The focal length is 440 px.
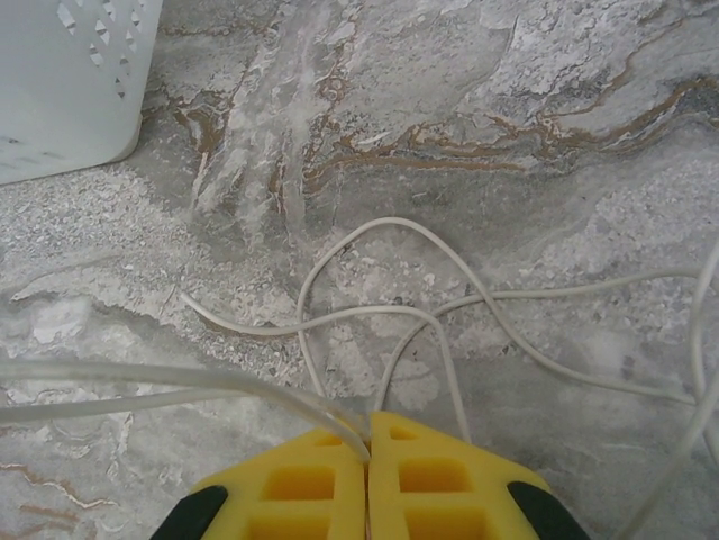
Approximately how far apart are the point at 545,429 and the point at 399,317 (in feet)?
0.143

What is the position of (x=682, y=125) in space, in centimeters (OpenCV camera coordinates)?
(8.4, -3.8, 11.3)

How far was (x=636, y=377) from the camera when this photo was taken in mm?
98

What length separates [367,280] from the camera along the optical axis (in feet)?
0.406

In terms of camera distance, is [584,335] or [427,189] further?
[427,189]

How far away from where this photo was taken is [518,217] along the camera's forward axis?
0.117 meters

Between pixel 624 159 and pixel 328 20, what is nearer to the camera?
pixel 624 159

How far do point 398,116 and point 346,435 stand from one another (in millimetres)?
100

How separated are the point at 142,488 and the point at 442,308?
97 mm

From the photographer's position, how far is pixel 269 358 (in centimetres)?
12.4

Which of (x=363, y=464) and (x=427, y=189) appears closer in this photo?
(x=363, y=464)

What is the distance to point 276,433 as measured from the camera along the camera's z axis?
0.382ft

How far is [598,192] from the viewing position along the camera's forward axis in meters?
0.114

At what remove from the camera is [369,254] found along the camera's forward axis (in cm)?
12.6

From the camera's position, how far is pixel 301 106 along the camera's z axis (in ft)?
0.498

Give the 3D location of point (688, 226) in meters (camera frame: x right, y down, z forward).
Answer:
(0.079, -0.011, 0.105)

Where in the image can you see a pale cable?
(393,231)

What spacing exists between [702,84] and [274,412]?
0.144 m
